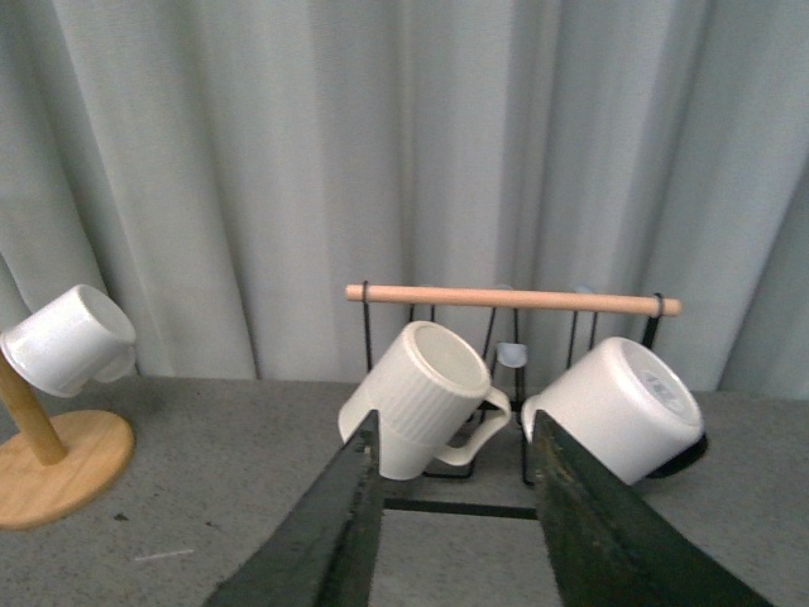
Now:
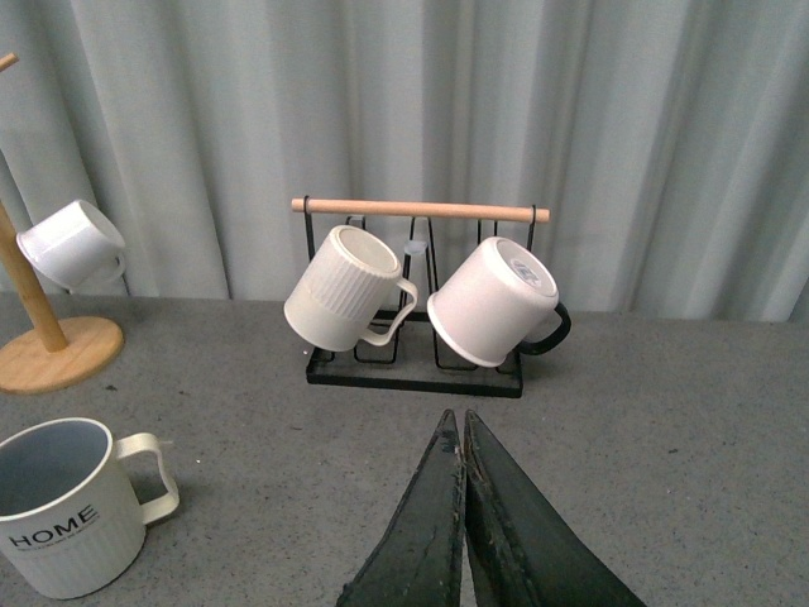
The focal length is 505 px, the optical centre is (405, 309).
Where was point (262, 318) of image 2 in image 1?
[298, 406]
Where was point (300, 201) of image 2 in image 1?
[357, 288]
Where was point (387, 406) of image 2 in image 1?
[469, 543]
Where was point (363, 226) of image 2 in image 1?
[433, 315]
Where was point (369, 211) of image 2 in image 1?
[446, 301]
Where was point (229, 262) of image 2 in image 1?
[257, 337]
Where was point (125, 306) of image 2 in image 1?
[135, 391]
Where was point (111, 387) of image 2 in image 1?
[121, 516]
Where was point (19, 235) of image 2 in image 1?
[3, 337]
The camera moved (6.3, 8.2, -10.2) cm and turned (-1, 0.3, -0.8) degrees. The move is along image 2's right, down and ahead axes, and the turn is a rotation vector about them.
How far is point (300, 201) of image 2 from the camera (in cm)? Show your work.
In image 1: (357, 288)
Lens distortion: small
Corrected for the turn = (357, 288) rotated by (1, -0.3, 0.8) degrees = (355, 278)
Disparity in y = 278 - 201 = 77 px
Pixels from centre = 278 - 309 = -31 px
Depth = (focal length * move down - pixels from centre * move ahead) / disparity = (505 * 8.2 - (-31) * (-10.2)) / 77 = (4141 - 316.2) / 77 = 3824.8 / 77 = 49.7 cm
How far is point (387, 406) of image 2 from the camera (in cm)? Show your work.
In image 1: (469, 543)
Lens distortion: small
Corrected for the turn = (469, 543) rotated by (1, -0.3, 0.8) degrees = (463, 533)
Disparity in y = 533 - 406 = 127 px
Pixels from centre = 533 - 309 = 224 px
Depth = (focal length * move down - pixels from centre * move ahead) / disparity = (505 * 8.2 - 224 * (-10.2)) / 127 = (4141 - (-2284.8)) / 127 = 6425.8 / 127 = 50.6 cm
